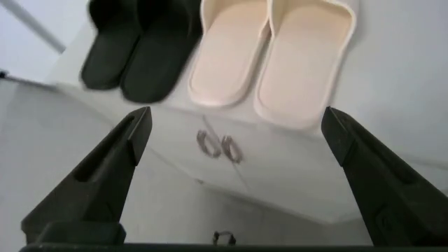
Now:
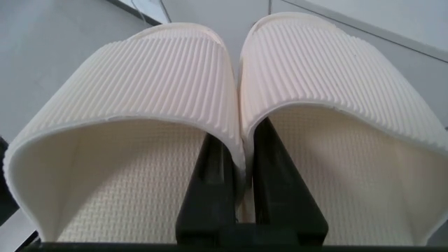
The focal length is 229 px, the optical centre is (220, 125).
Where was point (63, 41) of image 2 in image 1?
[31, 146]
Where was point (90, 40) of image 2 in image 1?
[58, 138]
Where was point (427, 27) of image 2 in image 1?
[360, 121]
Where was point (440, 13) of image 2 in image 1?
[366, 101]
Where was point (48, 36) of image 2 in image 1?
[14, 145]
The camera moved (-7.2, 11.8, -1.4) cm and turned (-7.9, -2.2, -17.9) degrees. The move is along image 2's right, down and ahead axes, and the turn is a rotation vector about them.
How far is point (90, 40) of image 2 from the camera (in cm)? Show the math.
In image 1: (58, 138)
Lens distortion: small
Without the rotation = (58, 138) rotated by (7.9, 2.2, 17.9) degrees = (77, 58)
Disparity in y = 58 − 40 = 18 px
Pixels from centre = 58 − 125 = -67 px
Depth = (focal length × move down − pixels from centre × move ahead) ÷ disparity = (229 × 11.8 − (-67) × (-1.4)) ÷ 18 = (2702.2 − 93.8) ÷ 18 = 2608.4 ÷ 18 = 144.9 cm
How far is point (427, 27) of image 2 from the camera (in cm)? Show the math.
In image 1: (360, 121)
Lens distortion: small
Without the rotation = (360, 121) rotated by (7.9, 2.2, 17.9) degrees = (371, 135)
Disparity in y = 135 − 27 = 108 px
Pixels from centre = 135 − 125 = 10 px
Depth = (focal length × move down − pixels from centre × move ahead) ÷ disparity = (229 × 11.8 − 10 × (-1.4)) ÷ 108 = (2702.2 − (-14)) ÷ 108 = 2716.2 ÷ 108 = 25.1 cm
